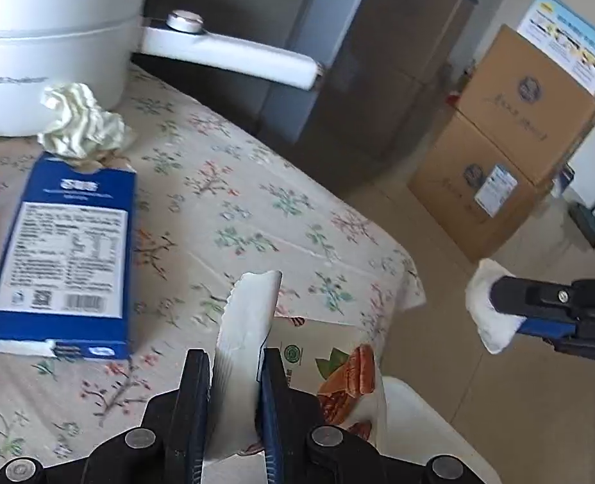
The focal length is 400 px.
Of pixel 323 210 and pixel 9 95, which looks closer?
pixel 9 95

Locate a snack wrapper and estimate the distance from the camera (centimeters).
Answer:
(247, 315), 12.4 centimeters

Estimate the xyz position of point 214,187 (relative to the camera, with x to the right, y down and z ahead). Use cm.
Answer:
(-7.8, -5.2, 36.5)

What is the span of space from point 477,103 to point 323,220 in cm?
84.6

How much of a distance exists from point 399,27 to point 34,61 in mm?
539

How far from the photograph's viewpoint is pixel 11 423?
6.27 inches

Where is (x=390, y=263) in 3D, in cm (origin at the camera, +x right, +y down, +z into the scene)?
(9.4, 2.1, 38.8)

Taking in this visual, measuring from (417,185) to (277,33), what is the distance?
815 millimetres

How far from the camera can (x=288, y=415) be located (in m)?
0.085

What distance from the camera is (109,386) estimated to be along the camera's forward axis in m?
0.203

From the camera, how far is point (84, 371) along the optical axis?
0.202 m

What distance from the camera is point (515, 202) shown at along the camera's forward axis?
0.966 metres

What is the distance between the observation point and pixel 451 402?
2.450 feet

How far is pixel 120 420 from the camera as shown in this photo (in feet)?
0.630

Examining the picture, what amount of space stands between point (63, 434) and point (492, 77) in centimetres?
115.4

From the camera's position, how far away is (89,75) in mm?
299

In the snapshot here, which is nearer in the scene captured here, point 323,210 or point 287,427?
point 287,427

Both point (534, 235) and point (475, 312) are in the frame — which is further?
point (534, 235)
